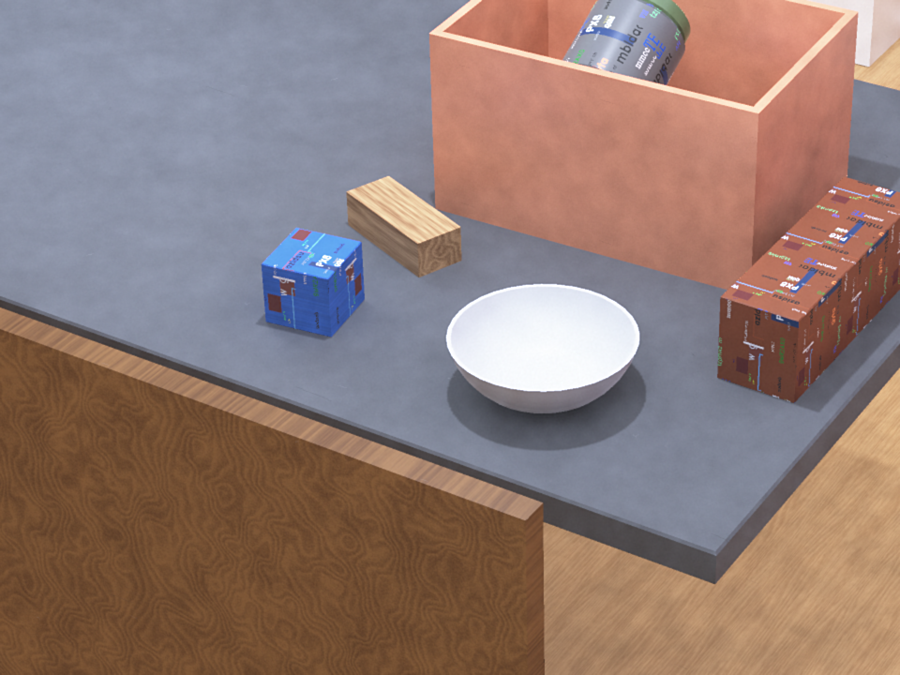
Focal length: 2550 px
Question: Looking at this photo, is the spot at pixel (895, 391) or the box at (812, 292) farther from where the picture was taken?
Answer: The spot at pixel (895, 391)

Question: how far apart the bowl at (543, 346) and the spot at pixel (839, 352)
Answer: 0.23 m

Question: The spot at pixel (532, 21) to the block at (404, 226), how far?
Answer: 0.26 m

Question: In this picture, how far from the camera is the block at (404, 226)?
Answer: 2.13 m

